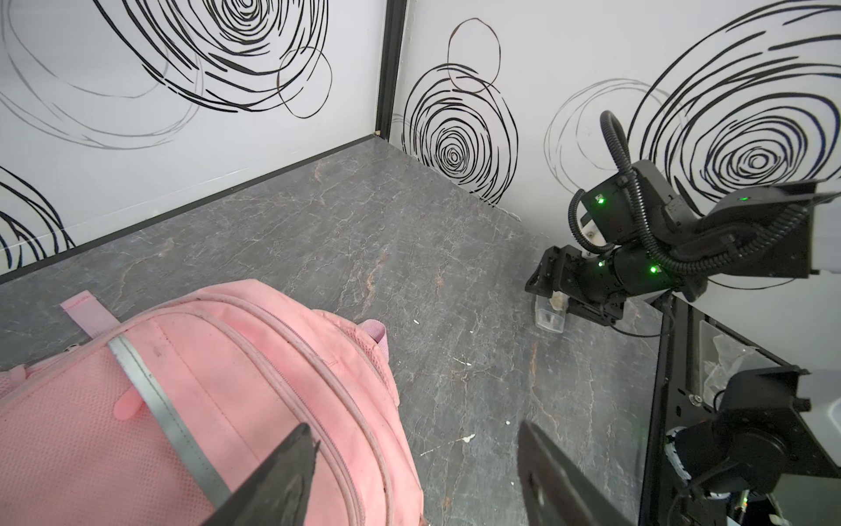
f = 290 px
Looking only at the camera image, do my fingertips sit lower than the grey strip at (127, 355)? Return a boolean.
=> True.
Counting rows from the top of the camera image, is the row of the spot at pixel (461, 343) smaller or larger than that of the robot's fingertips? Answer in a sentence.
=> The row number is smaller for the spot at pixel (461, 343).
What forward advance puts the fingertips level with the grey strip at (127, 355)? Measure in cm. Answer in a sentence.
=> Looking down the gripper's axis, the fingertips are behind the grey strip at (127, 355) by 9.1 centimeters.
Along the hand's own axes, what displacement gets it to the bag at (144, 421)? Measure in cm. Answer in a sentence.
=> Measured from the fingertips in the gripper frame, the bag at (144, 421) lies 17.2 centimeters left, 7.7 centimeters down and 6.7 centimeters forward.
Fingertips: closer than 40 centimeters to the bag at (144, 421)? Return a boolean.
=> true
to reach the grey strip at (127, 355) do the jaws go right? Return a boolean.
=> false
